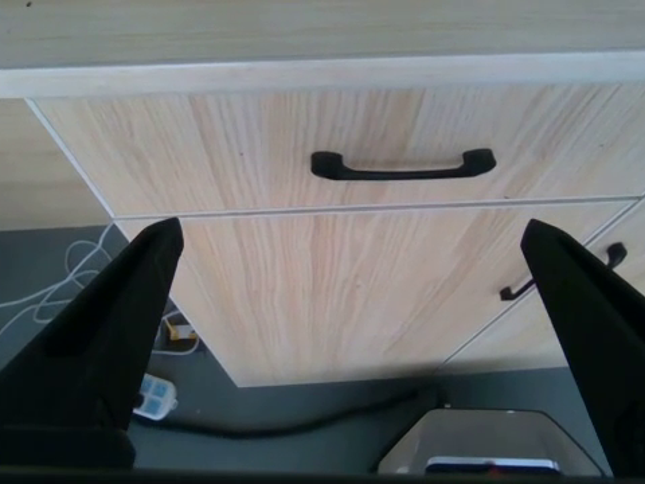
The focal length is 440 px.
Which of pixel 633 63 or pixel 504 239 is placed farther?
pixel 504 239

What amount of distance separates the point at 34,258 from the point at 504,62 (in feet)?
3.74

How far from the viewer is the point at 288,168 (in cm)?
30.8

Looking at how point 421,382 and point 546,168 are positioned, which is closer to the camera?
point 546,168

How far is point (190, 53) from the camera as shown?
0.768 ft

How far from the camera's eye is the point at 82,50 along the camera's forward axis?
0.767 feet

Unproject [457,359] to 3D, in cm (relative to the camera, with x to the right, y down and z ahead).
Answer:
(26.1, 22.7, 85.3)

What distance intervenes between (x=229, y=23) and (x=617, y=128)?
25.6 cm

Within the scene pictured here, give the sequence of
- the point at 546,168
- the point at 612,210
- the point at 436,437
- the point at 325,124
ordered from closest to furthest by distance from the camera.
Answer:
the point at 325,124
the point at 546,168
the point at 612,210
the point at 436,437

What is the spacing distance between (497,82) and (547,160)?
0.319 feet

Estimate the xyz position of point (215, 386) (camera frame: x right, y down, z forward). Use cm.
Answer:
(-23.0, 31.5, 96.8)

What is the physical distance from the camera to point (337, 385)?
0.98 meters

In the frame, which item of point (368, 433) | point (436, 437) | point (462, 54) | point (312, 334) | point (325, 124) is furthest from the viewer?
point (368, 433)

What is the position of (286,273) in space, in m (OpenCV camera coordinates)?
(-0.035, 0.033, 0.456)

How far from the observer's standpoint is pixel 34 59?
0.753 ft

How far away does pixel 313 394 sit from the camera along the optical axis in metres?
0.97

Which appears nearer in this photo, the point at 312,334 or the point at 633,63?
the point at 633,63

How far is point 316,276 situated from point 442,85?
0.26 m

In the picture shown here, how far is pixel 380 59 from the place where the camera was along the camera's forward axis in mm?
236

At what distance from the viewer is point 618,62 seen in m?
0.25

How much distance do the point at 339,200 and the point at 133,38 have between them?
17.5 centimetres

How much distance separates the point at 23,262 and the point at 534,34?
1164mm

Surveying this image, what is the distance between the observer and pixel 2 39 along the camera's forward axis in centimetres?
23.6
